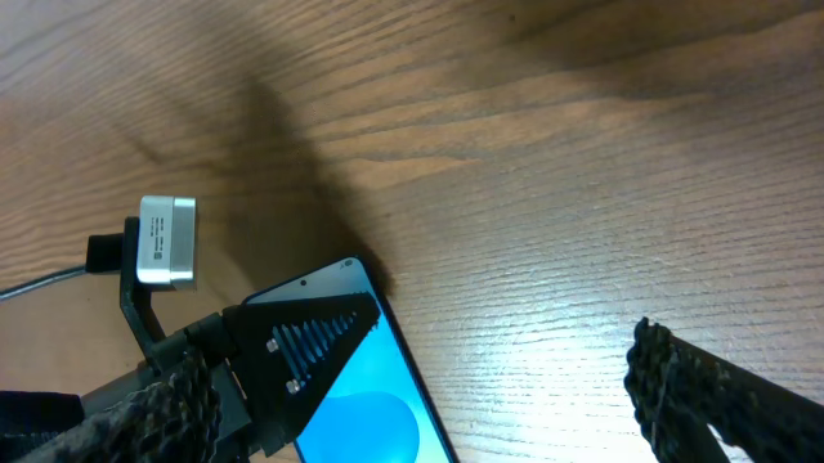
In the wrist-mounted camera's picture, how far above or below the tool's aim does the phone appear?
Go 5 in down.
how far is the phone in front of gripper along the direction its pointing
Roughly 4 in ahead of the tips.
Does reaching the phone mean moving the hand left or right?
Left!
